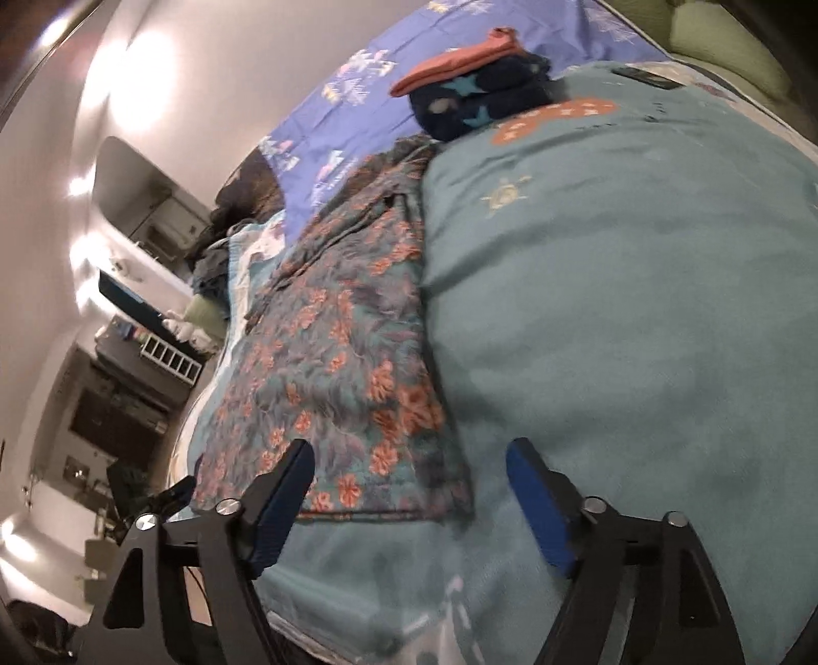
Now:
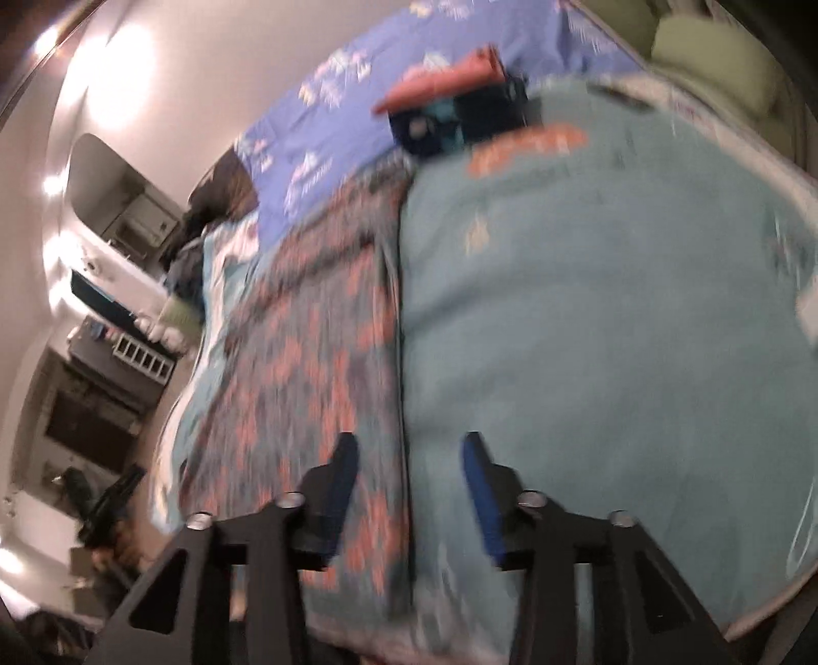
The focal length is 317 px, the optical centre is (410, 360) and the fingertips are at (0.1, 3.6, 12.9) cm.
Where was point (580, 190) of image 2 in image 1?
[612, 148]
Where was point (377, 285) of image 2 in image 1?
[398, 241]
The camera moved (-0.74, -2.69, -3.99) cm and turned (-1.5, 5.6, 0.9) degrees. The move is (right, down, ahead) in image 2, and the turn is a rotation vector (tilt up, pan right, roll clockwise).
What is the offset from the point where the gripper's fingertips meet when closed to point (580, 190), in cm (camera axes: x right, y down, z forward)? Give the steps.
Match in image 1: (612, 148)
Lens distortion: too large to triangulate
Depth ≈ 20.0 cm
Right of the camera ≈ 13.6 cm
Down from the camera ≈ -13.6 cm
Offset = (right, down, depth) − fingertips = (13.6, -13.6, 20.0) − (0.1, 3.6, 12.9) = (13.5, -17.2, 7.1) cm
Between the fingers? no
